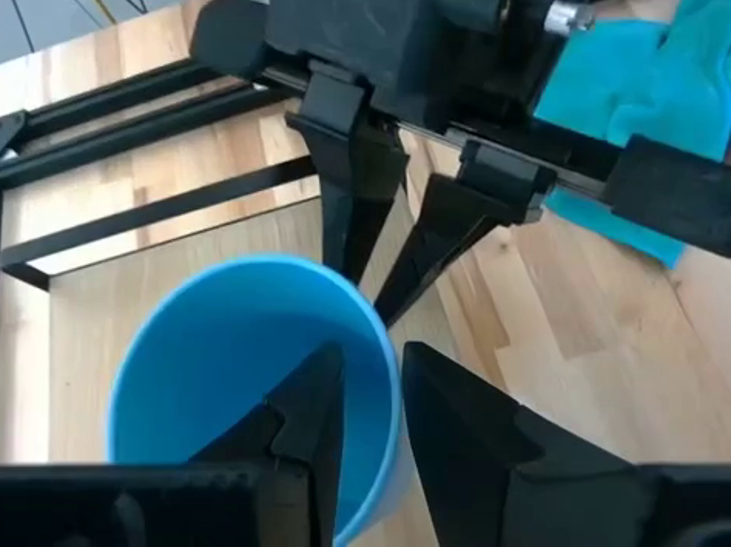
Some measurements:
To reach the teal cloth located at x=674, y=82, the hand has to go right.
Counting only the direction the gripper points, the teal cloth located at x=674, y=82 is ahead of the jaw tips by 30.1 cm.
The up/down move of the end effector in its own frame that lines it up with the teal cloth located at x=674, y=82 is 6.5 cm up.
